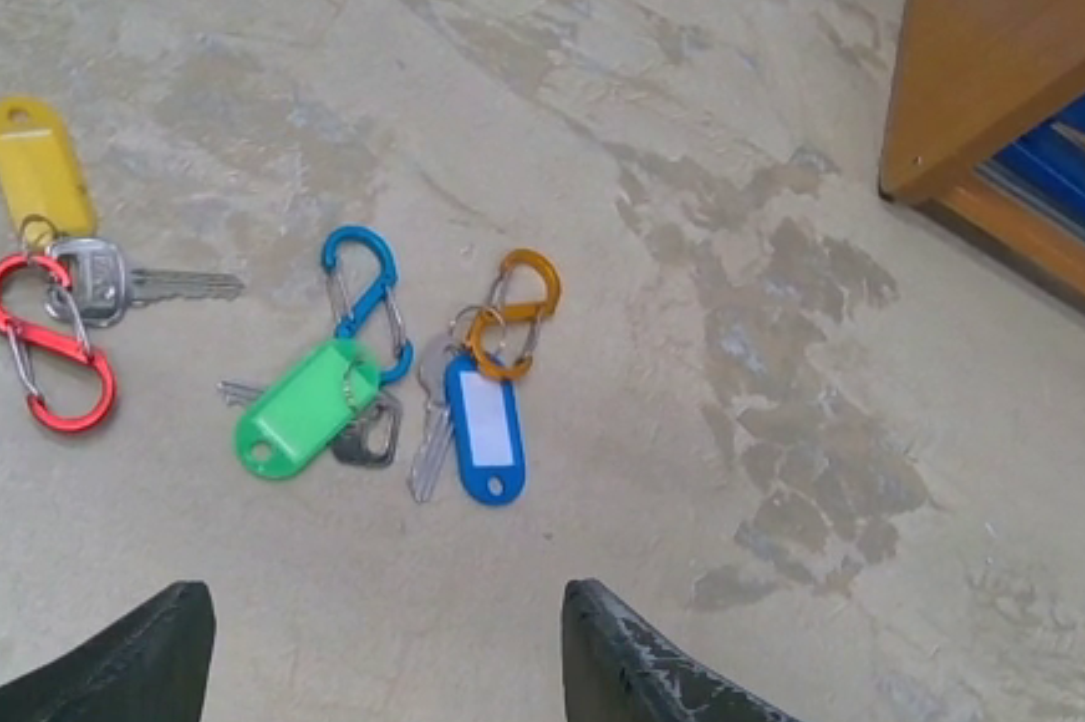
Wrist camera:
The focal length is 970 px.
Looking at the green-tagged key at pixel (334, 384), how wide is it?
The estimated width of the green-tagged key at pixel (334, 384) is 0.02 m.
how far away is the green-tagged key at pixel (334, 384) from the camera in this shot
From the lens, the green-tagged key at pixel (334, 384) is about 0.27 m away.
Let me know the depth of the blue-tagged key at pixel (484, 409).
Relative to the camera, the blue-tagged key at pixel (484, 409) sits at a depth of 0.29 m.
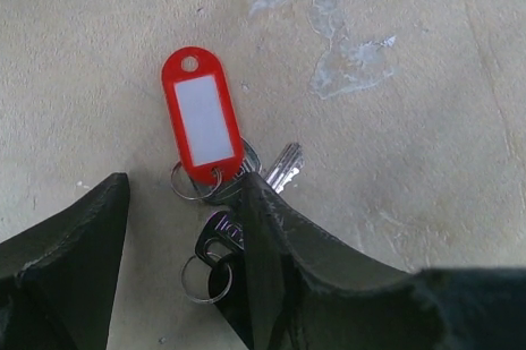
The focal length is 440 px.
Looking at the red tag at pixel (209, 142), how wide is it?
The estimated width of the red tag at pixel (209, 142) is 0.02 m.
how far away is the red tag at pixel (209, 142) from the camera in this shot
From the lens, the red tag at pixel (209, 142) is about 0.15 m away.
